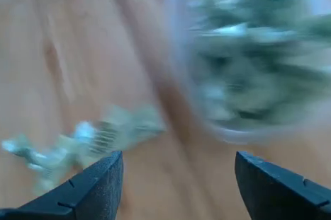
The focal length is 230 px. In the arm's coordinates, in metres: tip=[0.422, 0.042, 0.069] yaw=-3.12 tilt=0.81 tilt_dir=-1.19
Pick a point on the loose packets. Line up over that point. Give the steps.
Loose packets: pixel (82, 144)
Spot straight below the gripper: (208, 179)
Gap right in the image: about -0.103 m
Gap up in the image: about 0.031 m
Image right, in the arm's axes = (cos(yaw), sin(yaw)) = (cos(-3.12), sin(-3.12)) = (-1.000, -0.022)
Image up, in the arm's axes = (-sin(yaw), cos(yaw)) = (0.022, -1.000)
Move = gap right * image right + gap up * image up = -0.103 * (-1.000, -0.022) + 0.031 * (0.022, -1.000) = (0.104, -0.029) m
Target = tip + move = (0.422, 0.042) + (0.104, -0.029) = (0.526, 0.013) m
Distance to move = sqrt(0.104^2 + (-0.029)^2) = 0.108 m
Lined up before the move (within 0.02 m)? 0.108 >= 0.02, so no
